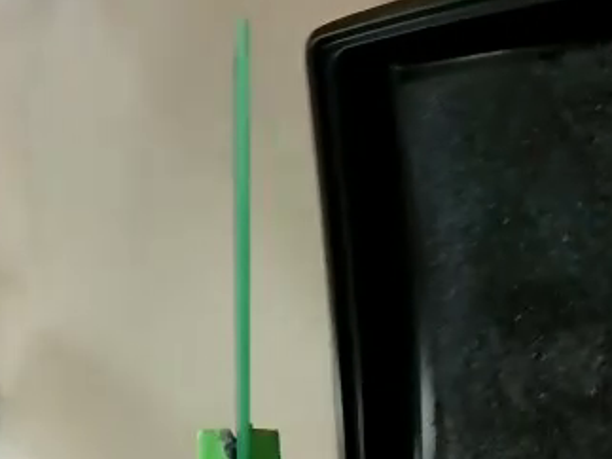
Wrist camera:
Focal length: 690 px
i need the depth for the tray near column 550, row 291
Reply in plain English.
The depth is 7.6 inches.

Quick one: depth of the point at column 311, row 262? Reply in plain English.
About 11.2 inches.

Estimate the distance from the camera to the point at column 78, row 374. Reply in plain English.
19.2 inches.

depth from camera for the point at column 508, row 431
Reply in plain English.
8.2 inches, roughly.

Please estimate how far the point at column 78, row 374 lies from the tray near column 550, row 291. Reply in plain English.
~15.5 inches

Estimate the distance that separates the point at column 44, row 82 and the point at column 349, row 384. Reply in plain English.
That's roughly 13.8 inches.

40 inches: is the point at column 44, row 82 farther than that from the camera?
nope

Which sits closer to the camera, the point at column 349, row 384 or the point at column 88, row 285, in this frame? Reply in plain English.
The point at column 349, row 384, it seems.

